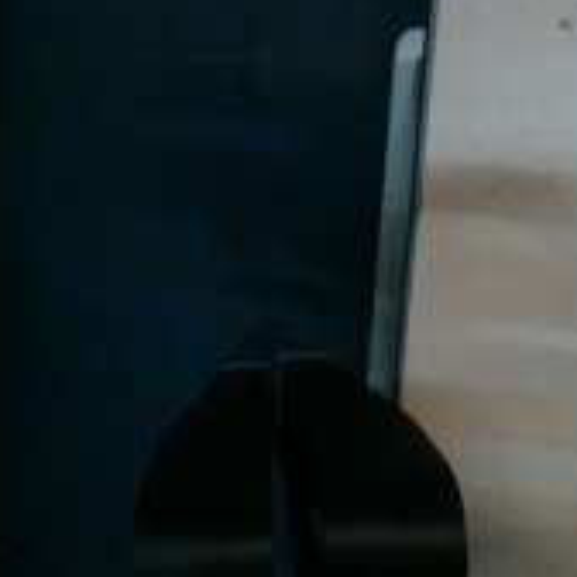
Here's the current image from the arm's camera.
Of point column 424, row 406 and point column 29, row 135, the one with the larger depth is point column 29, row 135.
In camera coordinates, point column 228, row 221 has a depth of 0.223 m.
From the viewpoint of this photo, point column 269, row 362 is 0.130 m away.
The camera sees point column 554, row 221 at a depth of 0.109 m.
The depth at point column 145, row 183 is 0.224 m.
The distance from the camera to point column 431, row 310 is 0.114 m.
